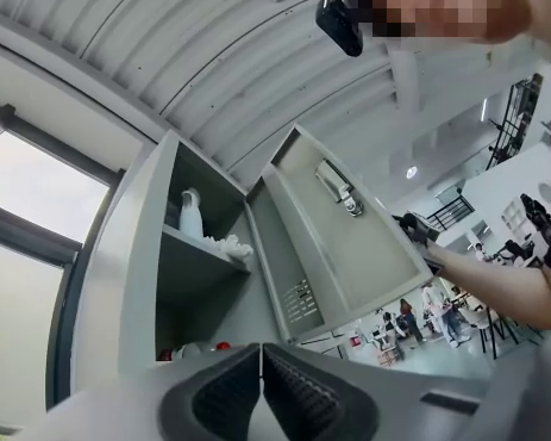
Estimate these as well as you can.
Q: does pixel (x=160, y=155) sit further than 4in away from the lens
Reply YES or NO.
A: YES
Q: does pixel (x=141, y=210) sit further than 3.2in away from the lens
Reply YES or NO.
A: YES
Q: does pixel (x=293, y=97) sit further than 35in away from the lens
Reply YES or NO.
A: YES
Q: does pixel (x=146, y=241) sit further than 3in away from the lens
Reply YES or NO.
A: YES
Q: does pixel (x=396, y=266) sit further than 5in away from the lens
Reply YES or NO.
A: YES
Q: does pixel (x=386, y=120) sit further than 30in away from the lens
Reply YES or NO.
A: YES
